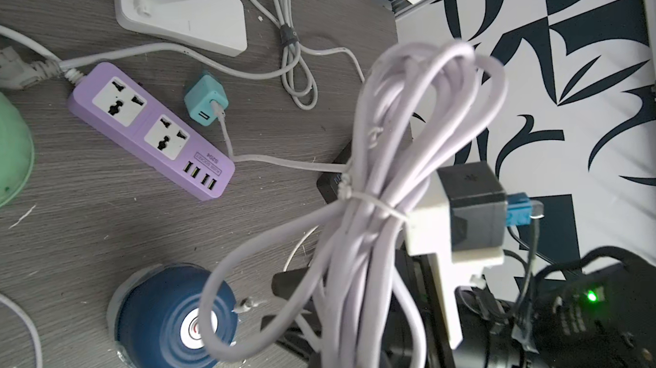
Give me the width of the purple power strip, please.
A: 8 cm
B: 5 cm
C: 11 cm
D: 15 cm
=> B
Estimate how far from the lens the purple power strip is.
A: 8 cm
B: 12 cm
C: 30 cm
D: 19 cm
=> C
